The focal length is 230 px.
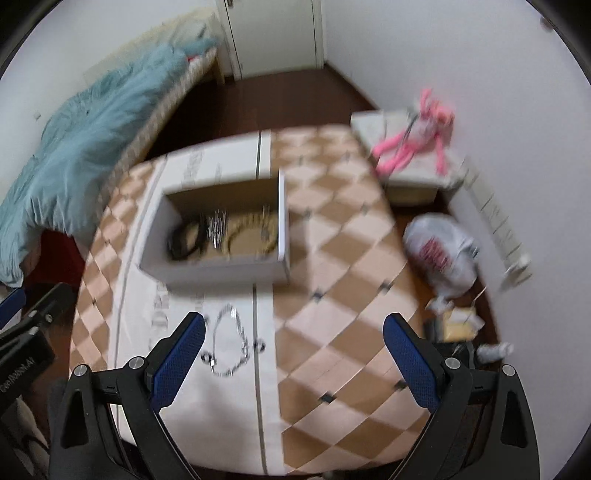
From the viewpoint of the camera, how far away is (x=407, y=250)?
696 millimetres

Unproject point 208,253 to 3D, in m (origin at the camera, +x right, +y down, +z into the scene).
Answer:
(-0.118, 0.002, 0.302)

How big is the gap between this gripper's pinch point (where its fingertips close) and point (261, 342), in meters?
0.137

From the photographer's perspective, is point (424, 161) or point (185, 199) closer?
point (185, 199)

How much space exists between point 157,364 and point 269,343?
18.8 centimetres

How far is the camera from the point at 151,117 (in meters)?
0.626

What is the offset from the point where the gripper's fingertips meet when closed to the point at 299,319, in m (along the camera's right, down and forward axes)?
(0.005, 0.041, 0.123)

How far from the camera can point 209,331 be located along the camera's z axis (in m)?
0.252

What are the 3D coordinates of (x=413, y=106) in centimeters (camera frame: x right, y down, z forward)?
(51.3, -61.8, 73.0)

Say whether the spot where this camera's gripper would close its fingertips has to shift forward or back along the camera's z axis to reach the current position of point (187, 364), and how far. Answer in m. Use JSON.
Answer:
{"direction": "back", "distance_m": 0.045}

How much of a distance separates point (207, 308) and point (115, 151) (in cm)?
57.1

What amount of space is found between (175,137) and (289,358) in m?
1.654

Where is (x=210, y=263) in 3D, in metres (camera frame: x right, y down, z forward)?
(-0.083, 0.012, 0.218)

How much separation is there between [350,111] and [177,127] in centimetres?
127.2

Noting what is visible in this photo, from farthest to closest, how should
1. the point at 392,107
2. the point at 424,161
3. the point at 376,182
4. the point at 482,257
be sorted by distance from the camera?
the point at 392,107 → the point at 424,161 → the point at 482,257 → the point at 376,182

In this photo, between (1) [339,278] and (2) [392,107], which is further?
(2) [392,107]

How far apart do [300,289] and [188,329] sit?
0.615 feet

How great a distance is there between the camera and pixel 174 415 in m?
0.199

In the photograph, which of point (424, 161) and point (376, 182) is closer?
point (376, 182)

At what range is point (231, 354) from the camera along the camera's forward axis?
0.779 feet

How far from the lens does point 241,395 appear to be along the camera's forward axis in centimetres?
21.3

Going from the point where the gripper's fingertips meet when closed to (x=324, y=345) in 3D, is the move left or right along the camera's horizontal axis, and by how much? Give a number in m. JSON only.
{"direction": "right", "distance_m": 0.033}

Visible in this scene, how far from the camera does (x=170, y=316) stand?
0.263 meters

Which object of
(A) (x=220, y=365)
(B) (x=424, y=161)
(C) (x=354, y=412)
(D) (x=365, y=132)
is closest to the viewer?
(C) (x=354, y=412)

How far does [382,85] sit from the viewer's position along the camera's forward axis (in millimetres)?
957

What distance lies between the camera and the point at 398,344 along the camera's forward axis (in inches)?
3.55

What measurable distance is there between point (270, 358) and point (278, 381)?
0.028m
